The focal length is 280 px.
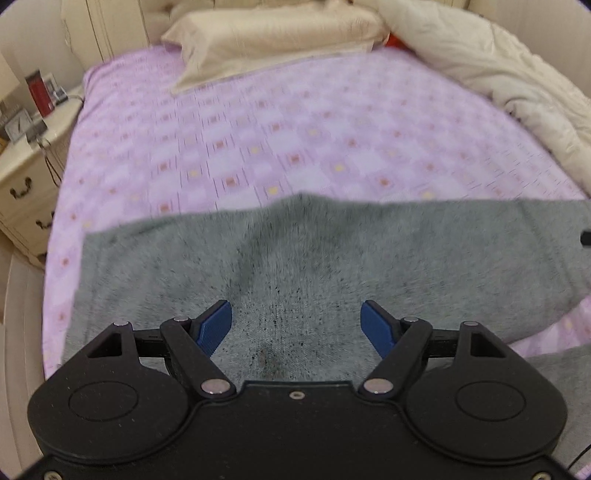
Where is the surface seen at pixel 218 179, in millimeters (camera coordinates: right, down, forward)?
(-101, -80, 331)

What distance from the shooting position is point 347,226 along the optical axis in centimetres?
27.1

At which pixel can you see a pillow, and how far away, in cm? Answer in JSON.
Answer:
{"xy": [273, 41], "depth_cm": 55.9}

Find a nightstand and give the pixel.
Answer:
(26,177)

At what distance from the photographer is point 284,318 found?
0.22 metres

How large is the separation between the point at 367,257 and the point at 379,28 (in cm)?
79.6

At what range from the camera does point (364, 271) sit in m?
0.25

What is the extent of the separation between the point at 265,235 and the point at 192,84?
1.593 ft

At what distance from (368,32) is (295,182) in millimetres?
681

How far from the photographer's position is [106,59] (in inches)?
25.65

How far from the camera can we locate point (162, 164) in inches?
13.93

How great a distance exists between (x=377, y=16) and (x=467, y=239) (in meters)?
0.80

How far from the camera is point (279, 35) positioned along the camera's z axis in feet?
1.82

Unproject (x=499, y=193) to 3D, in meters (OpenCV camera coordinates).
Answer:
(0.292, -0.072, 0.321)

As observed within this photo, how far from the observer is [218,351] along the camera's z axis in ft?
0.67

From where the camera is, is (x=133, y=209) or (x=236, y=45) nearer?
(x=133, y=209)

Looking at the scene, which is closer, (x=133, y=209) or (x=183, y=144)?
(x=133, y=209)

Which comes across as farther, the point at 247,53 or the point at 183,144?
the point at 247,53

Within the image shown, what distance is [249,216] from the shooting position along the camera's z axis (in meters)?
0.26
